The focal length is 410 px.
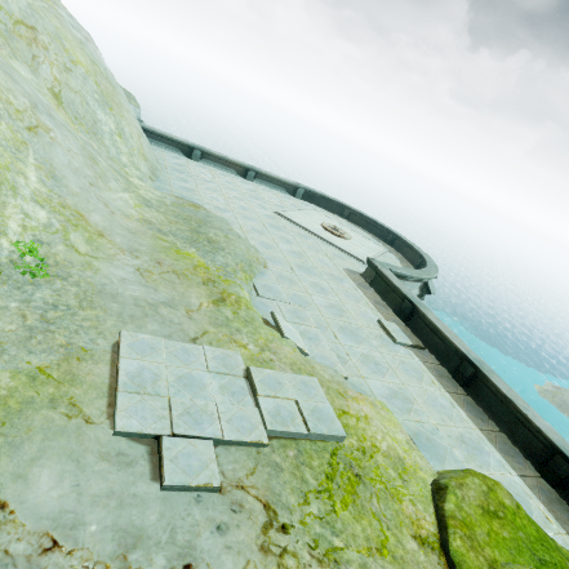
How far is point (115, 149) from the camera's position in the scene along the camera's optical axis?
1723cm

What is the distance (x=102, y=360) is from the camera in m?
6.60

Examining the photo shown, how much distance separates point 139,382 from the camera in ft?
20.8

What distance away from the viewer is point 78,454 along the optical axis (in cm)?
497

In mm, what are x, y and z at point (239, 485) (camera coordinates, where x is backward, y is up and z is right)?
(-5586, -2883, -647)

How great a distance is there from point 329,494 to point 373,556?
1013mm

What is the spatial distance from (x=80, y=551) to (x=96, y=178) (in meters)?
10.9

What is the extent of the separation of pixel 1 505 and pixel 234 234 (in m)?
12.2

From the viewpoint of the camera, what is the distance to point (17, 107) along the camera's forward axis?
10.7 m

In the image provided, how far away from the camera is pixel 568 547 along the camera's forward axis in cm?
843

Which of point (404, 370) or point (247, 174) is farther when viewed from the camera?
point (247, 174)

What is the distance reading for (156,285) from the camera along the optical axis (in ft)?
31.4

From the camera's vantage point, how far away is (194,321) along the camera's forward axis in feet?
29.1

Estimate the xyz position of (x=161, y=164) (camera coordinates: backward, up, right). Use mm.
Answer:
(-22096, 6170, -6480)

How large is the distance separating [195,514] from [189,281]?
21.0ft

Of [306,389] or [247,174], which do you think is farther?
[247,174]

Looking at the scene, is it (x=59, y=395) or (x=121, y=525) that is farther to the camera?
(x=59, y=395)

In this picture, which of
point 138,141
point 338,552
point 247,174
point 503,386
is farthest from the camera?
point 247,174

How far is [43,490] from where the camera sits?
4400 millimetres

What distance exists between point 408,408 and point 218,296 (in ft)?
18.8

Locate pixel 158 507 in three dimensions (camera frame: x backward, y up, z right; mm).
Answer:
(-4796, -2791, -1578)

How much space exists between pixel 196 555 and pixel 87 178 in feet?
35.7

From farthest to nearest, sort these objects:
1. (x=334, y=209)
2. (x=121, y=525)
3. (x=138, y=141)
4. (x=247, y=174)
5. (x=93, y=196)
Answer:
(x=334, y=209) > (x=247, y=174) > (x=138, y=141) > (x=93, y=196) > (x=121, y=525)
